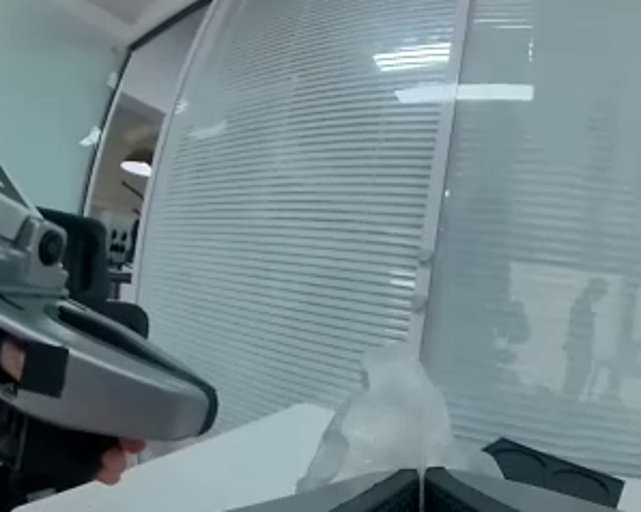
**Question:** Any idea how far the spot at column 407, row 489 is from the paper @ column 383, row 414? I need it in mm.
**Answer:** Around 32mm.

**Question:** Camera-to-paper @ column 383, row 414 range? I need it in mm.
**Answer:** It's about 114mm away.

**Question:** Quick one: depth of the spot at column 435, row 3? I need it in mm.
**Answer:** I'd estimate 728mm.

